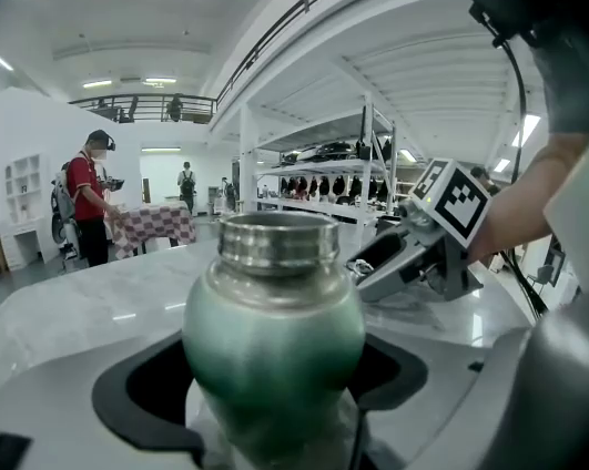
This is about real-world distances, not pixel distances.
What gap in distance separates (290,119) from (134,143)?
11.620 ft

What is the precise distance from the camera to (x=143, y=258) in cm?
27.2

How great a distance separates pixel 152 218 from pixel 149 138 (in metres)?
4.736

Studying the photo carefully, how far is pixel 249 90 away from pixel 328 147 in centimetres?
203.1

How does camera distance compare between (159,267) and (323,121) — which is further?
(323,121)

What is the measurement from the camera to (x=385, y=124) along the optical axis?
1.415m

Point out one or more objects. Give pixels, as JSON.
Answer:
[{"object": "cup", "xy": [273, 355]}]

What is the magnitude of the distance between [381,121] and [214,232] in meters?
3.842

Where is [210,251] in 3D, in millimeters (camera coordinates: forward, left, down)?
(339, 185, 35)

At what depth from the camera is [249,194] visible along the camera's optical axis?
9.544 ft

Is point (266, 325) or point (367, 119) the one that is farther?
point (367, 119)

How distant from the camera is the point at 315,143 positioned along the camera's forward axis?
236.1 cm

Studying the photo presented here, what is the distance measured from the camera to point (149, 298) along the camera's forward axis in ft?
0.552

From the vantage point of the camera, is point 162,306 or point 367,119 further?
point 367,119

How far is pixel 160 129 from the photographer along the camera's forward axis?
11.921 ft

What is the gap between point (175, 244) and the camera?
56.91 inches

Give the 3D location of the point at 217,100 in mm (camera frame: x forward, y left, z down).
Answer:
(4429, 2386, -4584)

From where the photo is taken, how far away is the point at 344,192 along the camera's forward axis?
2.332 m
